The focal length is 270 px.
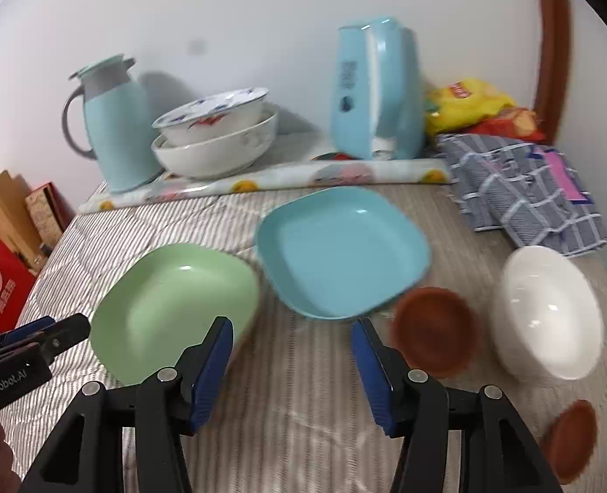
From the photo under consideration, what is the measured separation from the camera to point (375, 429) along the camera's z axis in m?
0.150

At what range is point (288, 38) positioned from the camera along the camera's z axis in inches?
13.94

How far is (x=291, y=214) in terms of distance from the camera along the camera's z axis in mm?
277

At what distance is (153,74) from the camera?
37.4cm

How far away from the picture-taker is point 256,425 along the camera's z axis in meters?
0.159

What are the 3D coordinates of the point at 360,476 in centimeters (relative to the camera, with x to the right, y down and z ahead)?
(4.0, 15.2, 12.7)

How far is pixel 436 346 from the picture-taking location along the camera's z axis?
0.587 ft

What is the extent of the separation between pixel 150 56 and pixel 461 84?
56.0 cm

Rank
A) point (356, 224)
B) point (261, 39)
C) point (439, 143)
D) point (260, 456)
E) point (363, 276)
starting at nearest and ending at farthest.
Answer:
point (260, 456) < point (363, 276) < point (356, 224) < point (439, 143) < point (261, 39)

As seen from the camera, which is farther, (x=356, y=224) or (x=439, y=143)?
(x=439, y=143)

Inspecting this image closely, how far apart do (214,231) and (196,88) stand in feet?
1.019

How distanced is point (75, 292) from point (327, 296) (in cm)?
31.9

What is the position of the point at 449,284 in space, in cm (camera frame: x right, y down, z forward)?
(13.8, 3.4, 22.6)

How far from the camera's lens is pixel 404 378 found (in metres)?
0.068

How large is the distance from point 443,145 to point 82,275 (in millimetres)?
508

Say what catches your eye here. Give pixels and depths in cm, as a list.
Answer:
- blue plate (340,250): 25.7 cm
- green plate (174,307): 22.4 cm

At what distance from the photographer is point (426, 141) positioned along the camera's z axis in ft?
1.224

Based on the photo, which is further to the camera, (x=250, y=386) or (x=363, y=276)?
(x=363, y=276)
